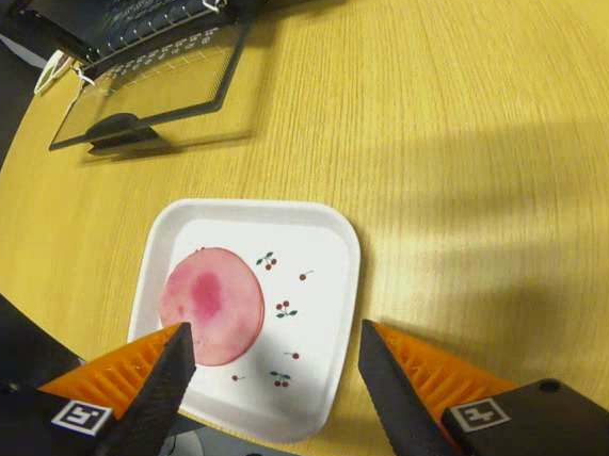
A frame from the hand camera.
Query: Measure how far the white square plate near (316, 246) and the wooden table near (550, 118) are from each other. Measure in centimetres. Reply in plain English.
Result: The white square plate near (316, 246) and the wooden table near (550, 118) sit about 16.3cm from each other.
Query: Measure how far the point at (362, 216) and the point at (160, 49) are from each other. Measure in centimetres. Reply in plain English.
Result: The point at (362, 216) and the point at (160, 49) sit about 25.9cm from each other.
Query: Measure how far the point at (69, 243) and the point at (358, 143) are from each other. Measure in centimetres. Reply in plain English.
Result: The point at (69, 243) and the point at (358, 143) sit about 31.3cm from each other.
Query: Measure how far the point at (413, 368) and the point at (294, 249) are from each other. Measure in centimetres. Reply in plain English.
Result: The point at (413, 368) and the point at (294, 249) sit about 10.7cm from each other.
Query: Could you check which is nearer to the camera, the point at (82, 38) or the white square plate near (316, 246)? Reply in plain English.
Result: Between the white square plate near (316, 246) and the point at (82, 38), the nearer to the camera turns out to be the white square plate near (316, 246).
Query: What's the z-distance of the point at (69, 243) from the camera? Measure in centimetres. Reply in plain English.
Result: The point at (69, 243) sits 31.3cm from the camera.
